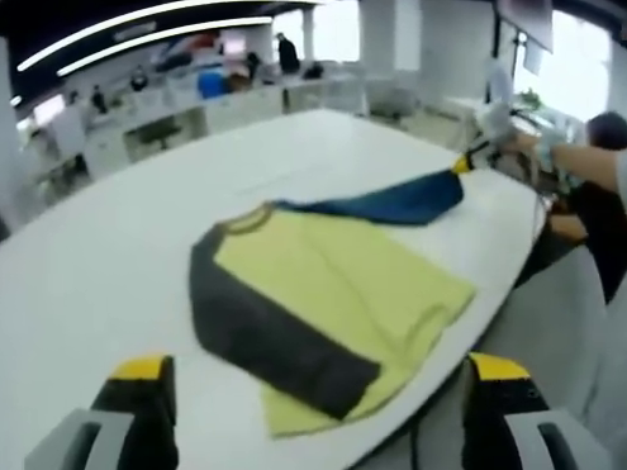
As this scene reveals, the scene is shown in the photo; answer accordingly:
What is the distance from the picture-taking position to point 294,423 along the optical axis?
24.1 cm

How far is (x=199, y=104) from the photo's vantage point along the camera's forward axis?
2.048 m

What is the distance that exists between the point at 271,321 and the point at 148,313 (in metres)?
0.209

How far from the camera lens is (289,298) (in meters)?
0.385

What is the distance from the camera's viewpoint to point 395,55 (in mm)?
3461

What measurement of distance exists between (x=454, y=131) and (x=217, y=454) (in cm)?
449.8

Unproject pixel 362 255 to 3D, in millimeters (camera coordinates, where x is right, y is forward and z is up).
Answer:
(84, 452, -34)

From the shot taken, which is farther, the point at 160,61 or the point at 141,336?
the point at 160,61

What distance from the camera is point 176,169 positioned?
809 mm

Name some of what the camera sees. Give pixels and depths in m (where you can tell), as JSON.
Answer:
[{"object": "yellow shirt", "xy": [345, 285], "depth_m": 0.401}, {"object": "white table", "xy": [66, 279]}, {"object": "blue sleeve", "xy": [402, 199], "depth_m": 0.561}]

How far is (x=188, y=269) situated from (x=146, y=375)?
1.297 ft

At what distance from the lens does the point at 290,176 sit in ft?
2.294

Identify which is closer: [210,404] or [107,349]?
[210,404]

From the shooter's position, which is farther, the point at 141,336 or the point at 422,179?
the point at 422,179

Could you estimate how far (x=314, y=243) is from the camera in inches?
18.86

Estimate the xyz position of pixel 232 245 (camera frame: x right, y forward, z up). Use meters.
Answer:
(-0.149, 0.482, -0.018)

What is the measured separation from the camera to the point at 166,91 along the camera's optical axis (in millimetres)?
1906

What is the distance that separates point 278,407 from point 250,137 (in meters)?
0.968
